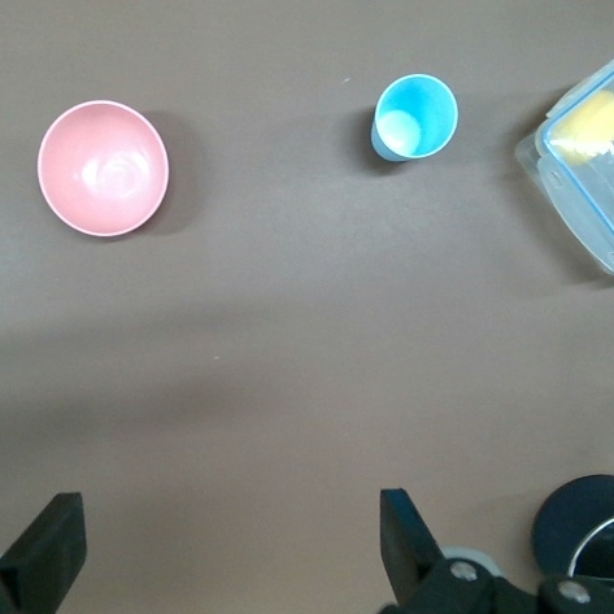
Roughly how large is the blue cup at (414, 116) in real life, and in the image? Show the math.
Real span ≈ 9.0 cm
Endpoints: (414, 74), (414, 159)
Span in pixels = 159 − 74 = 85 px
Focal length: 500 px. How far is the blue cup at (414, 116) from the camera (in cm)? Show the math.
Depth = focal length × real span ÷ span in pixels = 500 × 9.0 ÷ 85 = 52.9 cm
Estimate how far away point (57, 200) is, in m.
0.529
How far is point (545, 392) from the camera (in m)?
0.579
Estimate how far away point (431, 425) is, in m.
0.588
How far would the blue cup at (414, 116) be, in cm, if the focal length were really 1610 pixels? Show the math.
Depth = focal length × real span ÷ span in pixels = 1610 × 9.0 ÷ 85 = 170.5 cm
